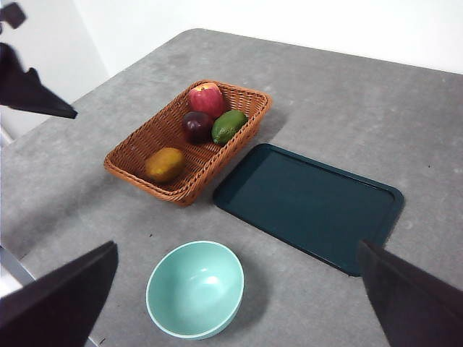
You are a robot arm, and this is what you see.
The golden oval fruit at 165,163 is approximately 7 cm in width.
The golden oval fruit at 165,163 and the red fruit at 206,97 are 17 cm apart.
